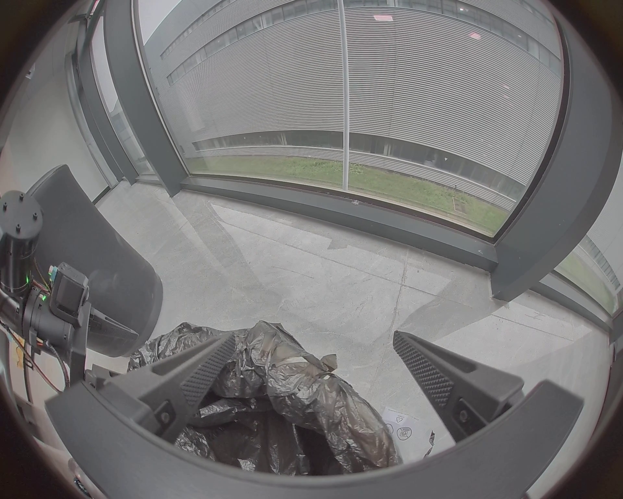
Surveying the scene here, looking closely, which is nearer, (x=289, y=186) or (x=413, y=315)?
(x=413, y=315)

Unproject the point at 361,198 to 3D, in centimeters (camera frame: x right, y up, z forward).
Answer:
(15.4, 15.5, 48.1)

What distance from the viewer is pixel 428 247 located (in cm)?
39.9

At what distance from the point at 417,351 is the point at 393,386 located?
0.943 feet

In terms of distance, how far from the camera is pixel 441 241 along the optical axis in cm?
37.5

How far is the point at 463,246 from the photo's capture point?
357mm

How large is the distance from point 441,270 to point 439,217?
6.12 inches

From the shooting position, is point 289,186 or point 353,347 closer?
point 353,347

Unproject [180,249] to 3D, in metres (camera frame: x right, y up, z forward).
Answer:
(-0.456, -0.001, 0.493)

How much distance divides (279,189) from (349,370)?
0.556 meters

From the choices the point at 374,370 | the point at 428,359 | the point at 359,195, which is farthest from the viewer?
the point at 359,195

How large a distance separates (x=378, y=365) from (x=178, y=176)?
1.132 metres

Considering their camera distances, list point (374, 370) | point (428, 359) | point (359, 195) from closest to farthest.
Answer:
point (428, 359), point (374, 370), point (359, 195)

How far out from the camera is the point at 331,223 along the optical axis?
1.660 feet

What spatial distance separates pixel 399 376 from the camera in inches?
9.79

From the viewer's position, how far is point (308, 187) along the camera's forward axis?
53.9 cm

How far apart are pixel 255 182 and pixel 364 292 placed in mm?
555

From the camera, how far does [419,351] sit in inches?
2.49

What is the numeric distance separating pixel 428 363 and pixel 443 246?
44.4 cm

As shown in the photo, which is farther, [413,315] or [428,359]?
[413,315]

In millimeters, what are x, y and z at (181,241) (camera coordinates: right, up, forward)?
(-472, 28, 516)

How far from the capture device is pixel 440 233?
389mm

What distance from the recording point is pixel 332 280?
0.395m
